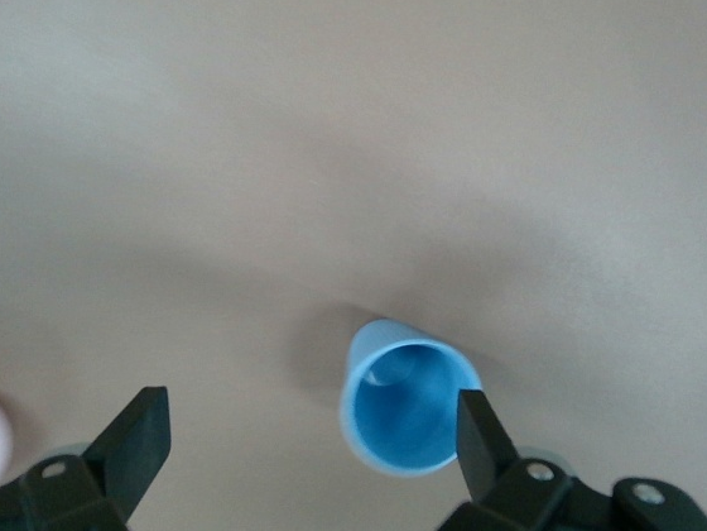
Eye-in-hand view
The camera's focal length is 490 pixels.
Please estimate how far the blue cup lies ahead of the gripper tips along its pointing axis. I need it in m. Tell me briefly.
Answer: The blue cup: 0.211 metres.
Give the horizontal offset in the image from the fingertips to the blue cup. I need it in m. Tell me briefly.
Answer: Close to 0.058 metres to the right.
